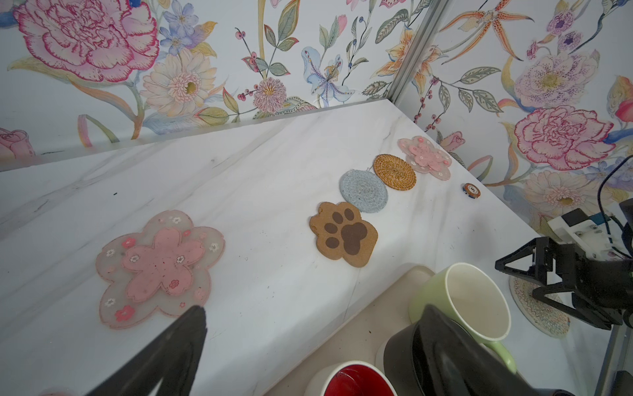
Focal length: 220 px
Please determine how far apart the spot at (257, 294) and the pink flower coaster at pixel (159, 267) are. Answer in meters. Number only. Answer: 0.138
What's the z-distance of the spot at (257, 294) from the camera (meters)? Number only. Answer: 0.313
From this vantage point, how far off is the pink flower coaster at pixel (159, 267) (meters)? Number only. Answer: 0.302
For this photo, is the spot at (62, 135) or the spot at (58, 299) closer to the camera? Answer: spot at (58, 299)
Find which of the spot at (357, 368) and the spot at (87, 202) lies farther from the camera. Answer: spot at (87, 202)
Depth comparison between the spot at (527, 100) and the spot at (363, 274): which is farther? Answer: spot at (527, 100)
